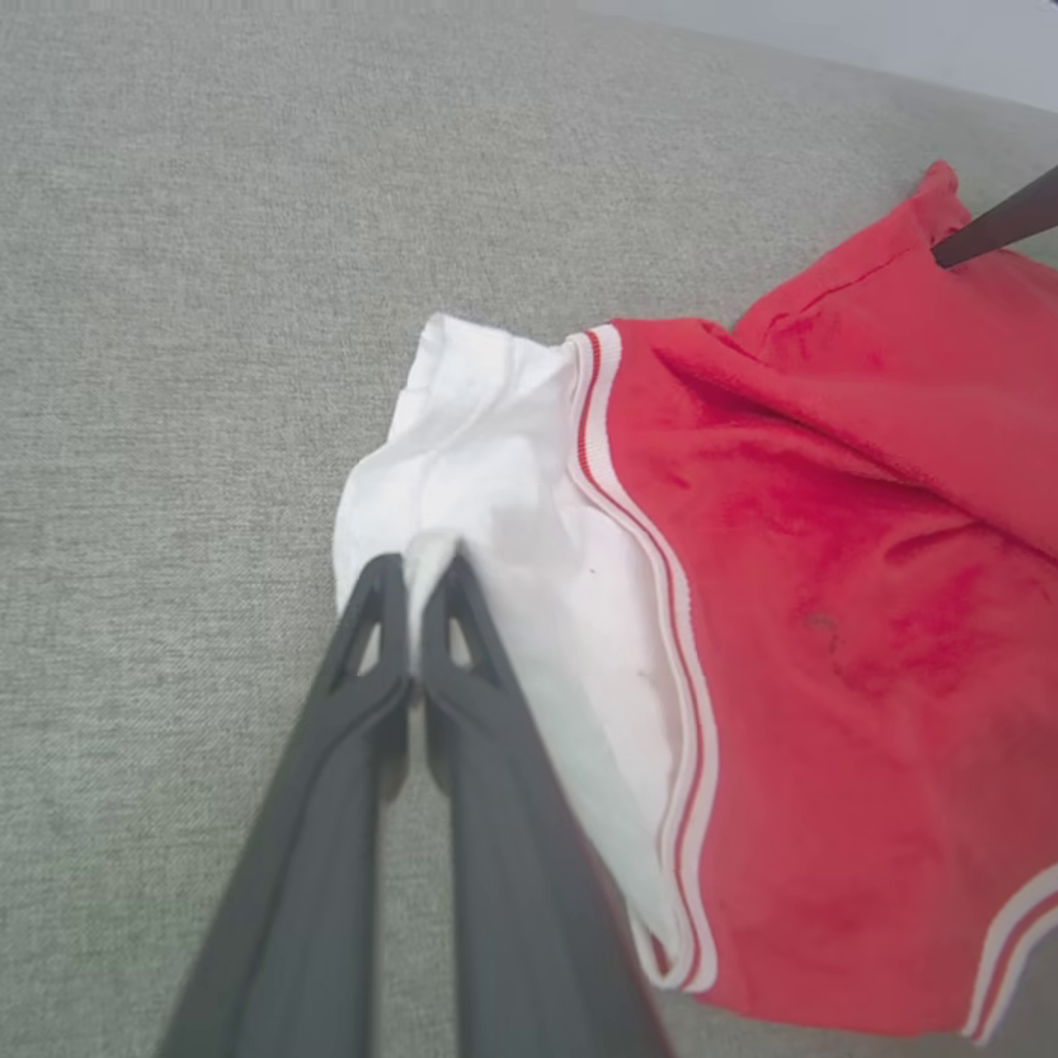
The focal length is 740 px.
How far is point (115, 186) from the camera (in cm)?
23.1
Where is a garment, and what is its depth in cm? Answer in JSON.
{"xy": [962, 628], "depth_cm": 22.4}
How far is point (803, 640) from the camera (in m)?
0.207
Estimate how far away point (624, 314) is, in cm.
24.7
